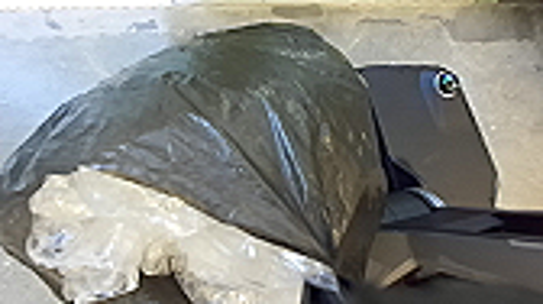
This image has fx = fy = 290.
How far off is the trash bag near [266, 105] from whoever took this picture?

Looking through the camera, the trash bag near [266, 105] is about 16.7 centimetres away.

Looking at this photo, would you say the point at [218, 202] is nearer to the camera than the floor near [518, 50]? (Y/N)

Y

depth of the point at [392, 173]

Relative to the camera, the point at [392, 173] sits at a depth of 48.2 centimetres.

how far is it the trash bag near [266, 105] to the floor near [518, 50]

The trash bag near [266, 105] and the floor near [518, 50] are 149.8 centimetres apart.

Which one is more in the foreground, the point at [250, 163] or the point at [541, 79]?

Of the point at [250, 163] and the point at [541, 79], the one in front from the camera's view is the point at [250, 163].

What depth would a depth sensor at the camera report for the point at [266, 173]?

Relative to the camera, the point at [266, 173] sits at a depth of 14.6 centimetres.

